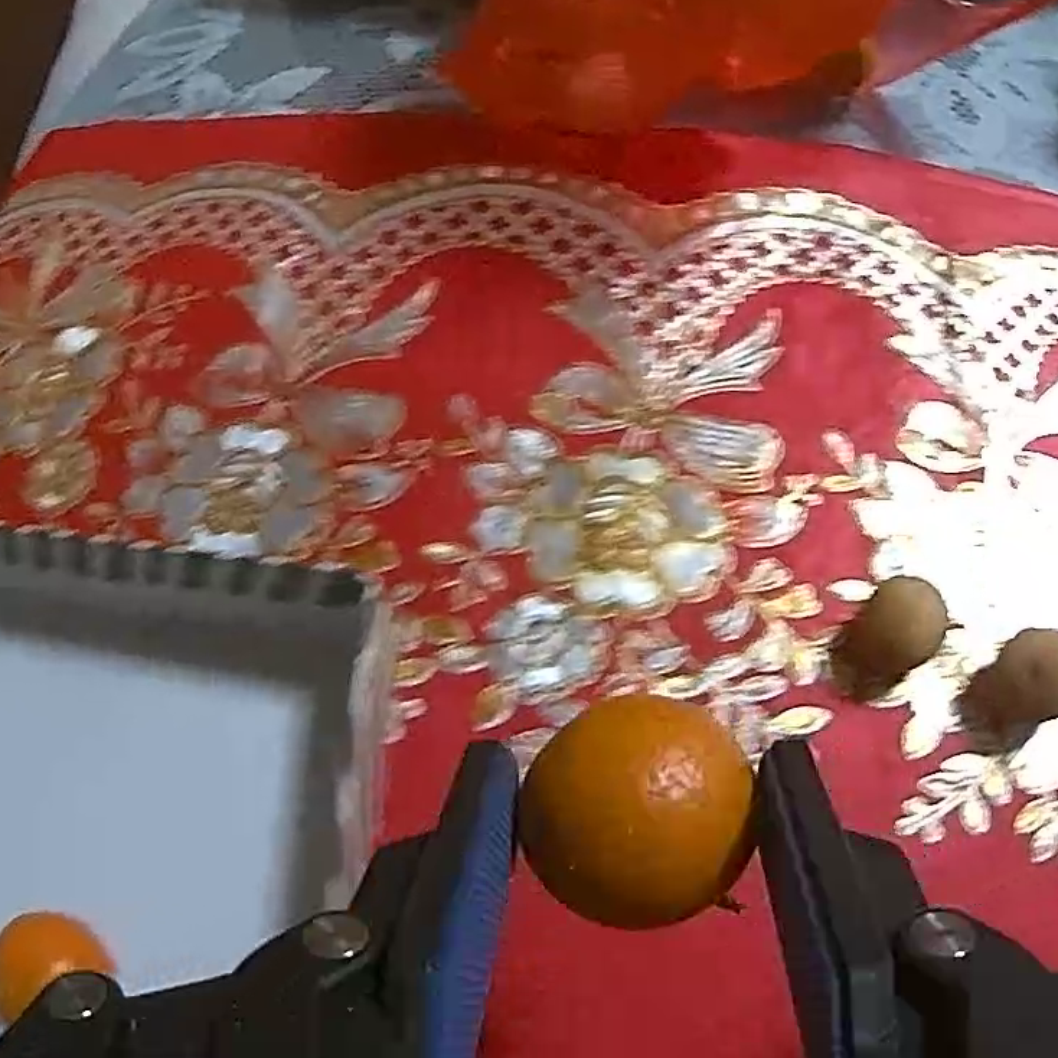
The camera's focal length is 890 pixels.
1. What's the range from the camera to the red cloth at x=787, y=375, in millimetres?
258 millimetres
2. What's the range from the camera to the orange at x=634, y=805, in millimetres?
105 millimetres
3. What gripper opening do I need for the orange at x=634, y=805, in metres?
0.029 metres
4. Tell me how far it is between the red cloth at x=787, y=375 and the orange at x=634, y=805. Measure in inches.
7.0 inches
